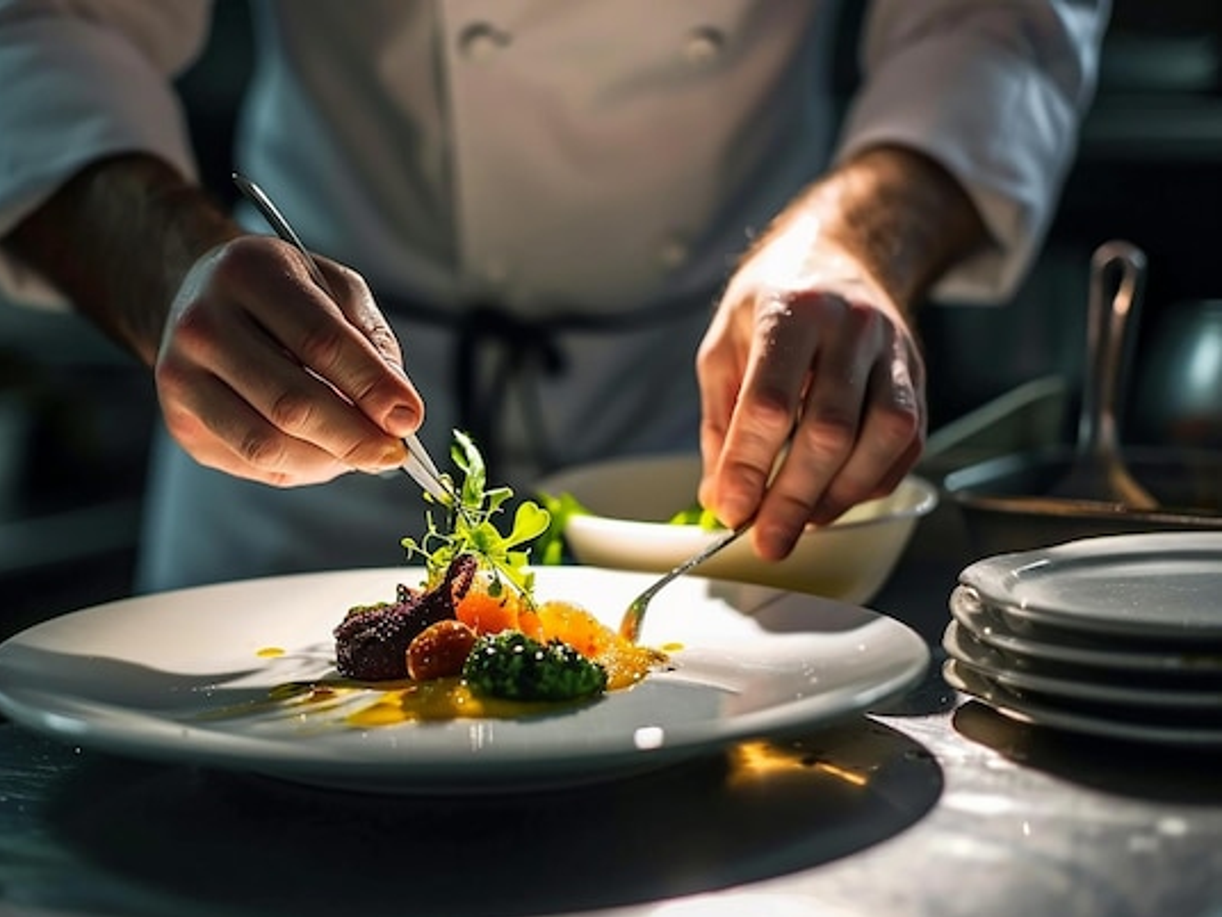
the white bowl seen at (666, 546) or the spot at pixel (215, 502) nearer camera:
the white bowl seen at (666, 546)
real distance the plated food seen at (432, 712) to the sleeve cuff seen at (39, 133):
43.8 centimeters
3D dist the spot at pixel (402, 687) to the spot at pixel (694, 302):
53.2 centimeters
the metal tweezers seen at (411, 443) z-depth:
103.0 centimeters
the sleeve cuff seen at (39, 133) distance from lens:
126.4 centimeters
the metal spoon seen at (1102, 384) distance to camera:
130.8 centimeters
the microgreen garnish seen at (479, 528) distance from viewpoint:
102.4 centimeters
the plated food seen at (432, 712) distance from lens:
93.4 centimeters
